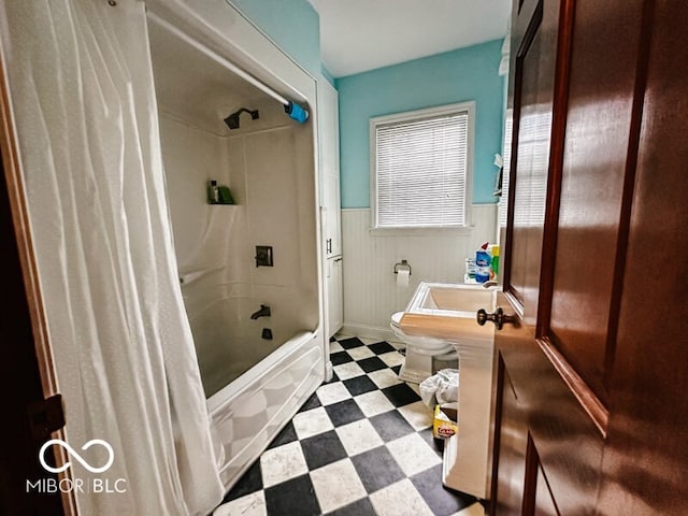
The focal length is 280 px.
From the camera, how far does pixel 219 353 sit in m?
1.96

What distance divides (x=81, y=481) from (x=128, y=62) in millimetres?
1065

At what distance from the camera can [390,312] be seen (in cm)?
252

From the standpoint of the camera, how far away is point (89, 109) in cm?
65

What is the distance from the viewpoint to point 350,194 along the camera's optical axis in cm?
254

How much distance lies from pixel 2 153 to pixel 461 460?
60.4 inches

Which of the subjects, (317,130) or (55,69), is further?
(317,130)

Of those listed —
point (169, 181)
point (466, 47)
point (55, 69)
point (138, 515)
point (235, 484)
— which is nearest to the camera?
point (55, 69)

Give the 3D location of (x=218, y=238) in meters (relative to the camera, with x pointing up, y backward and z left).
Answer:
(0.14, -1.94, 0.89)

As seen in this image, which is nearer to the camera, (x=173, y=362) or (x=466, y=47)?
(x=173, y=362)

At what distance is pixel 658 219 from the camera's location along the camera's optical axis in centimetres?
22

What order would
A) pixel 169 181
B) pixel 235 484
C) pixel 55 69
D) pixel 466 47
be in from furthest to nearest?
pixel 466 47 → pixel 169 181 → pixel 235 484 → pixel 55 69

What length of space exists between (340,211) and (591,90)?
89.4 inches

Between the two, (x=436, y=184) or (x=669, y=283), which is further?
(x=436, y=184)

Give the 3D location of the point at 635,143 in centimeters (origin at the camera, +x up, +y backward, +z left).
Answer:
(11, -25, -27)

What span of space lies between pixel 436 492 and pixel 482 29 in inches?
105

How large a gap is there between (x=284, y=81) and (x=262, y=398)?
1.57 m

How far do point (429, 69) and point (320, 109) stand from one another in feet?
3.22

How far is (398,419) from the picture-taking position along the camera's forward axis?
156 cm

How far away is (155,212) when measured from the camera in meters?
0.81

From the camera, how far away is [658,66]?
22 centimetres

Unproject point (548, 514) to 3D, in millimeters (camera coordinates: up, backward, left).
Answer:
(-400, -429, -319)

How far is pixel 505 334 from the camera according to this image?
71 centimetres
